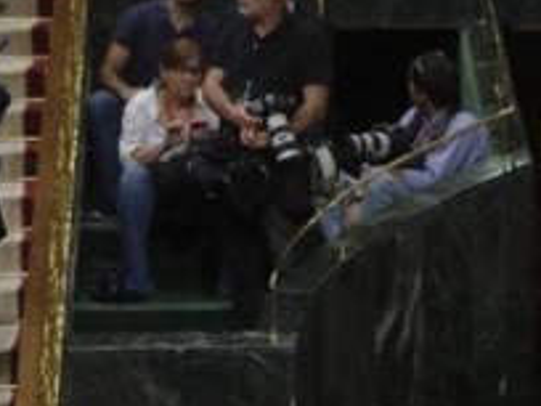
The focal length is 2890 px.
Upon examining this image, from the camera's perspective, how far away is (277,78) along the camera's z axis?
8105 millimetres

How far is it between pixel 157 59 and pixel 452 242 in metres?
1.00

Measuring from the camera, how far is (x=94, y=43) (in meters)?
9.70

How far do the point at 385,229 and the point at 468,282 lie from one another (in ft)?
1.16

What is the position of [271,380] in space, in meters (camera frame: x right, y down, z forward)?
(0.00, 0.46, 7.46)

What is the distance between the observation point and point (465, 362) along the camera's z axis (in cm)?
837

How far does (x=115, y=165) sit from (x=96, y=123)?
0.44ft

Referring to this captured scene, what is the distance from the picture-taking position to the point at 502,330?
27.6 feet

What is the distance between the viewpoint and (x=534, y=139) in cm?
1152

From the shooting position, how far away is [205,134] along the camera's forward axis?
310 inches

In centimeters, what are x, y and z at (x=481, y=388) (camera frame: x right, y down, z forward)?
(61, 54, 839)

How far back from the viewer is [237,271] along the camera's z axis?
7.98m

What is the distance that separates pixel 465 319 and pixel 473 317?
0.03 m

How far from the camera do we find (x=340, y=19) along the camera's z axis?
1006cm

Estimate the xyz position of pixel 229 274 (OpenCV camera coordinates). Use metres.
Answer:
(-0.11, 0.20, 8.02)

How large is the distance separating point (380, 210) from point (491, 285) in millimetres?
404

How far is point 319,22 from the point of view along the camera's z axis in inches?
325

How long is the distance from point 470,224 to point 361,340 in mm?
559
